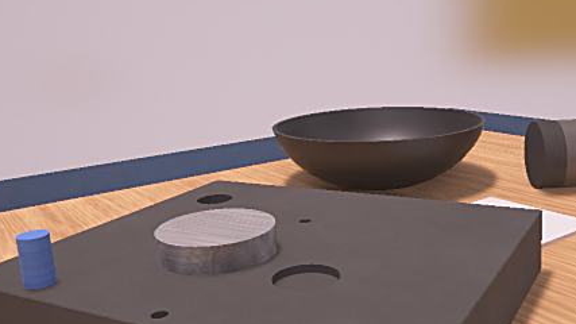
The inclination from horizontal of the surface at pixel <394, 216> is 0 degrees.
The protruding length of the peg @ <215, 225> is 1.2 centimetres.
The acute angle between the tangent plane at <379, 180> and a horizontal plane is 37 degrees.
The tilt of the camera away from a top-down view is 78 degrees.
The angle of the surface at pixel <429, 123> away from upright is 28 degrees.
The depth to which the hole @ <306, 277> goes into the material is 0.4 centimetres.
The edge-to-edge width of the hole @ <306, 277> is 2.7 centimetres.
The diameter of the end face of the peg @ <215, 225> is 5.1 centimetres.
